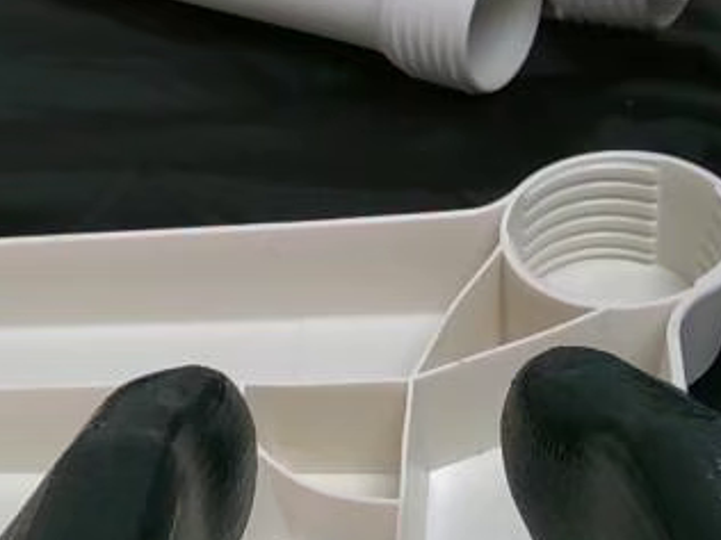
depth reading for point 505,151 (mm): 308
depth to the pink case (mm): can't see any pink case
empty threaded socket in frame: Y
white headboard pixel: not visible
straight-line distance point 610,461 to point 233,19 (mm): 380
